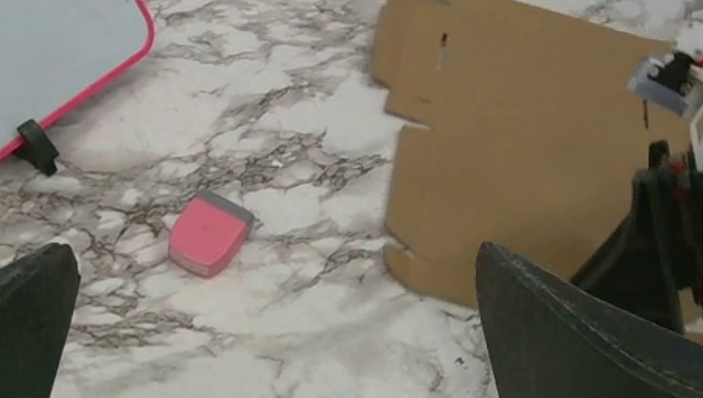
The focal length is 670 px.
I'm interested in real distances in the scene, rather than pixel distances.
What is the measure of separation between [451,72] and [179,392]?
372 mm

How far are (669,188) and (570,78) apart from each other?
0.304 metres

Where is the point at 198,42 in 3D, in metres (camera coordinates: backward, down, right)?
(-0.575, -0.136, -0.134)

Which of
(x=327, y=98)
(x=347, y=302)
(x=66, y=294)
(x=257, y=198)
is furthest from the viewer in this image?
(x=327, y=98)

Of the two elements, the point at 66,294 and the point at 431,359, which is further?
the point at 431,359

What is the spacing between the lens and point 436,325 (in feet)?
1.514

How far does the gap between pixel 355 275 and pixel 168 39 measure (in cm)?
26.8

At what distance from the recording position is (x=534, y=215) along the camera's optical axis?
0.540 metres

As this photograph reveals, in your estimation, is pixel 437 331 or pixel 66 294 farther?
pixel 437 331

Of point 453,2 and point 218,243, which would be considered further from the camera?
point 453,2

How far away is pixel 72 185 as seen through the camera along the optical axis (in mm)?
461

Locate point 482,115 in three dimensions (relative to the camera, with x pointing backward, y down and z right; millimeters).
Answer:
(-590, -73, 113)

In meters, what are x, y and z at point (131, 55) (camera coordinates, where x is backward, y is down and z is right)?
(-0.502, -0.110, -0.169)

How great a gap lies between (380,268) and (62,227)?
219 mm

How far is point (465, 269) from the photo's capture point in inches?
19.40

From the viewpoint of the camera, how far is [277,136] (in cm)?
53.1

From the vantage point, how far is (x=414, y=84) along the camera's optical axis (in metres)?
0.598

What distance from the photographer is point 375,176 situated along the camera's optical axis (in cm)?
52.8

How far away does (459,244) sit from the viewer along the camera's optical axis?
50.6cm

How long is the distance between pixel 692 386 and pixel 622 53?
66.8 cm

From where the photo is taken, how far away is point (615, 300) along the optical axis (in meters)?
0.388

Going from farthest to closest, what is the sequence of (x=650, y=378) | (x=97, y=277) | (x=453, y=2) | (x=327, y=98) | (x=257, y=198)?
1. (x=453, y=2)
2. (x=327, y=98)
3. (x=257, y=198)
4. (x=97, y=277)
5. (x=650, y=378)

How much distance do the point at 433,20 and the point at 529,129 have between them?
0.148m
